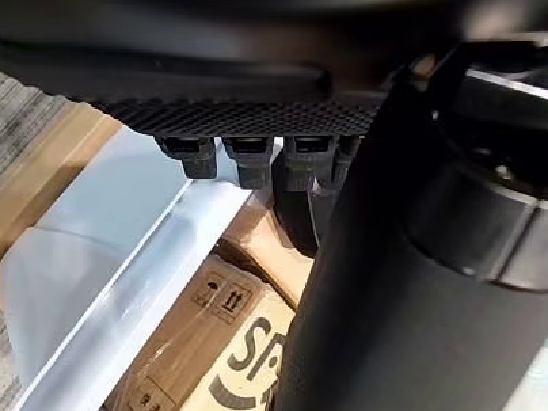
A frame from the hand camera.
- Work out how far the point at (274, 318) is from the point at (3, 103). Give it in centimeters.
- 46.2 cm
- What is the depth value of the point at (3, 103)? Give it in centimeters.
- 53.3 cm
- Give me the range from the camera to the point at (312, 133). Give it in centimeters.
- 9.8 cm
